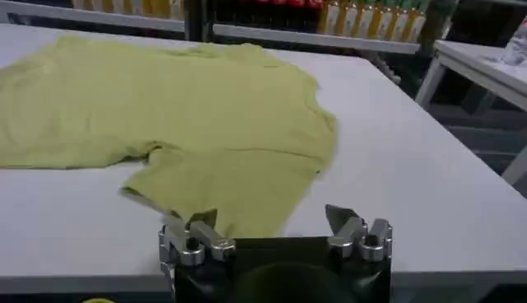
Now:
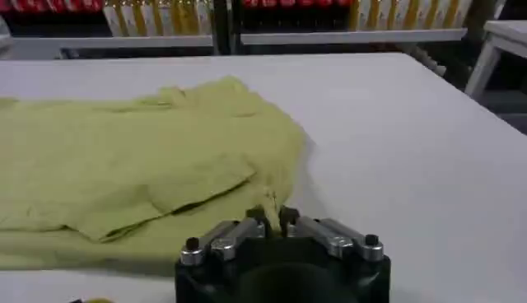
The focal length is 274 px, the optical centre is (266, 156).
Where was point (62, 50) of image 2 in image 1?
[9, 15]
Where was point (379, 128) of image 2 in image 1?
[339, 121]
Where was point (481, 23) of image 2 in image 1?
[431, 41]
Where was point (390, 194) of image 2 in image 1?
[345, 177]
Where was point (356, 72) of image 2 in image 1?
[322, 71]
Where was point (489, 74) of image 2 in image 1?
[435, 87]
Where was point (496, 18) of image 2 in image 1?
[444, 38]
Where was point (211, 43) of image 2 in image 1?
[182, 28]
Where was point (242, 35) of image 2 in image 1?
[215, 25]
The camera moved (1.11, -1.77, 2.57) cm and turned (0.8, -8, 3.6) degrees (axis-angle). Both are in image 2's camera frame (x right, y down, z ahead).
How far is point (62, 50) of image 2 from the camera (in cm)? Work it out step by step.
In image 1: (9, 15)
Lens distortion: small
With the camera's turn undone = (9, 15) rotated by (-0.8, 8, -3.6) degrees = (67, 48)
Shift in x = 67 - 62 = 5 px, too small to triangulate
Depth by eye: about 135.9 cm
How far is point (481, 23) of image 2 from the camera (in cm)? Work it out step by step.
In image 1: (431, 41)
Lens distortion: small
With the camera's turn undone = (431, 41) rotated by (-0.8, 8, -3.6) degrees = (478, 22)
Shift in x = 478 - 481 = -3 px, too small to triangulate
Depth by eye: about 100.5 cm
